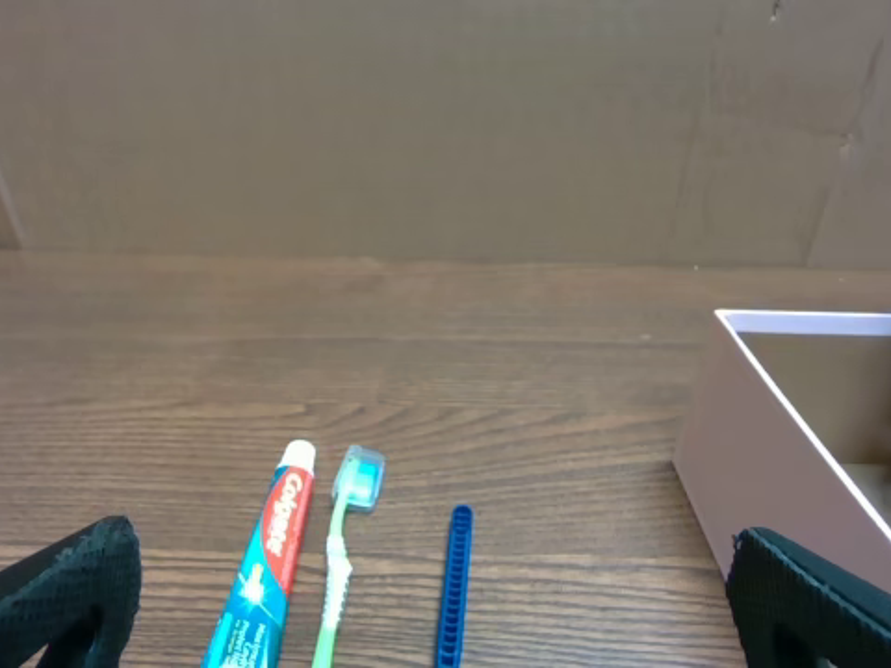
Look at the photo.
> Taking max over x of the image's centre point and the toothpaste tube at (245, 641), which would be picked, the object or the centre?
the centre
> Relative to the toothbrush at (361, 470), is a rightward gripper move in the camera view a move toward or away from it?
away from
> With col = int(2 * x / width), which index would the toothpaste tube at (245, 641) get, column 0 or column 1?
column 0
